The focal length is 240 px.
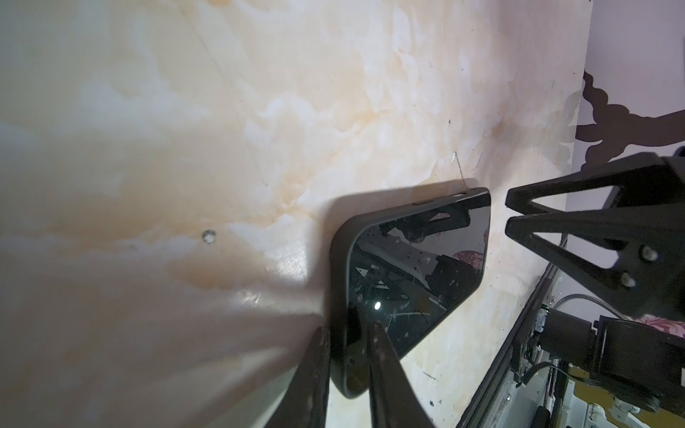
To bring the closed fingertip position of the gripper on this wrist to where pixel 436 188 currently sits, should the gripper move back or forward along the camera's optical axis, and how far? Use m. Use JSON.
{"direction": "forward", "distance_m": 0.051}

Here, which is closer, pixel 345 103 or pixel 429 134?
pixel 345 103

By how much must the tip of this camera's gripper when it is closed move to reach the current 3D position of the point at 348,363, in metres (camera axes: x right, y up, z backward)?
(0.002, -0.009, -0.002)

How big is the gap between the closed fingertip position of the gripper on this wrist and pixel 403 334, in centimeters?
4.1

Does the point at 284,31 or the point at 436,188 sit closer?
the point at 284,31

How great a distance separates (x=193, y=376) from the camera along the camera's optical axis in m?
0.068

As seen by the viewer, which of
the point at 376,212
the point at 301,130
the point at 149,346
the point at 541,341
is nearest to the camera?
the point at 149,346

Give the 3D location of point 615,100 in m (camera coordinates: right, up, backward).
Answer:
(0.543, 0.195, -0.483)

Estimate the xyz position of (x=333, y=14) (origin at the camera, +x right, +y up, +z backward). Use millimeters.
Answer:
(-5, 62, -83)

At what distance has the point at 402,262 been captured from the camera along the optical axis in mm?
112

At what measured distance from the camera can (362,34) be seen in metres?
0.092

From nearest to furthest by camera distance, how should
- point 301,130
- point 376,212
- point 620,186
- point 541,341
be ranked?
point 301,130, point 376,212, point 620,186, point 541,341

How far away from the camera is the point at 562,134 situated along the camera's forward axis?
0.390m

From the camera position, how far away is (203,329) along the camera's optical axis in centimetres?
6.8

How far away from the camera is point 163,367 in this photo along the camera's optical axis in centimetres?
6.3

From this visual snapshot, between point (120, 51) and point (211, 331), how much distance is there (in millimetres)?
68

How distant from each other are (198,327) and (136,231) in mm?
30

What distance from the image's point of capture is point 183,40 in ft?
0.187

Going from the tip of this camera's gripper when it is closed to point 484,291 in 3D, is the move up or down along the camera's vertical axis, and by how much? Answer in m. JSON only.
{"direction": "down", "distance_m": 0.027}

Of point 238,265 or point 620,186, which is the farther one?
point 620,186

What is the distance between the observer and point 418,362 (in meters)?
0.157

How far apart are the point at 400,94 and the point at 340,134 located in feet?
0.133

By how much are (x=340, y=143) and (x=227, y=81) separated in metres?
0.042

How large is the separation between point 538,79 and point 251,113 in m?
0.321

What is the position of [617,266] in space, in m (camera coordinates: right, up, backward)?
(0.161, -0.035, -0.143)

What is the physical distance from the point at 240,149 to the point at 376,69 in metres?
0.065

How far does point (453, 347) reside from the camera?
0.639ft
